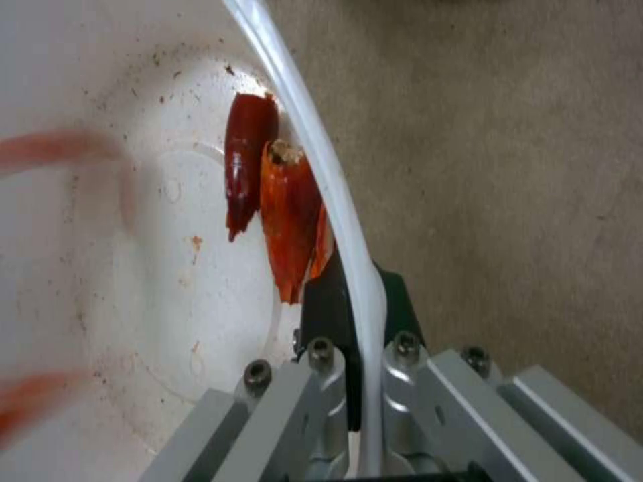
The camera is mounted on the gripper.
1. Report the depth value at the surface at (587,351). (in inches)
~23.3 in
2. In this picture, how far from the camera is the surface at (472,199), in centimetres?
~64.7 cm
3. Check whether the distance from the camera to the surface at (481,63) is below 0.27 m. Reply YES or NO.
NO
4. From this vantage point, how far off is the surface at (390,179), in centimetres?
~71.4 cm
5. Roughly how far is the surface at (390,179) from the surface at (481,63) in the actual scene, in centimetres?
~23.8 cm
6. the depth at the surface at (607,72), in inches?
~21.5 in
